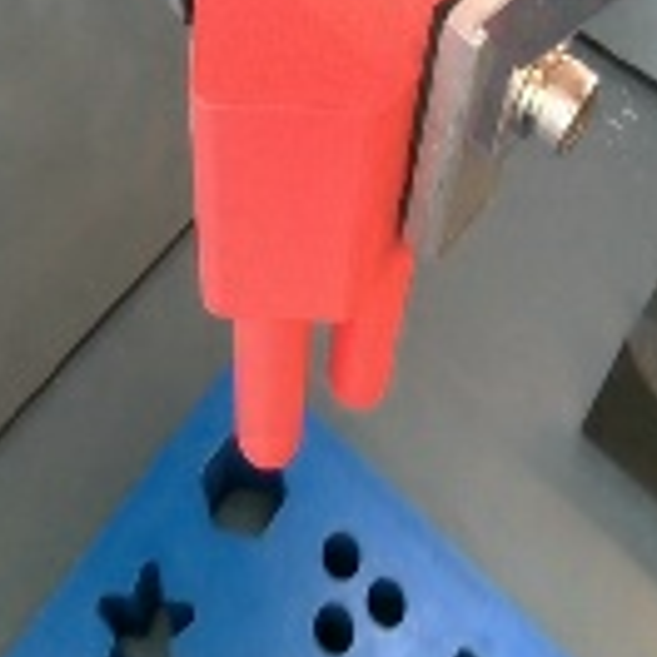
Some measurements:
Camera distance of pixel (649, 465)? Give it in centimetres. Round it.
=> about 45 cm
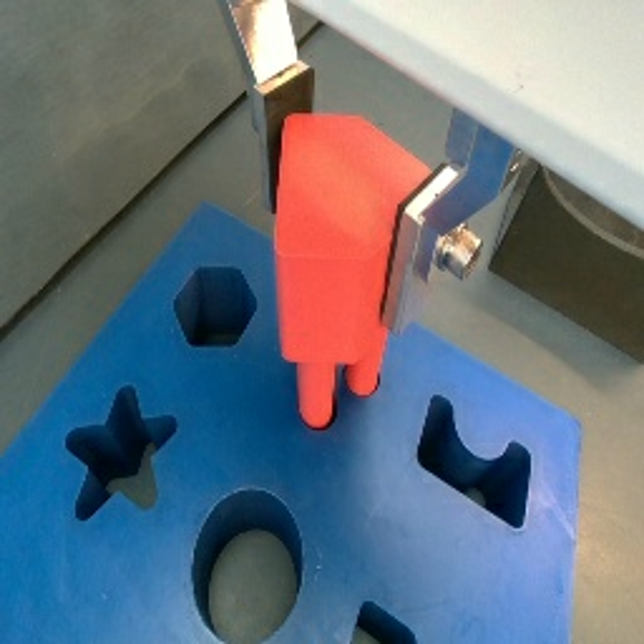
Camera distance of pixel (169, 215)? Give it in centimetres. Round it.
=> about 30 cm
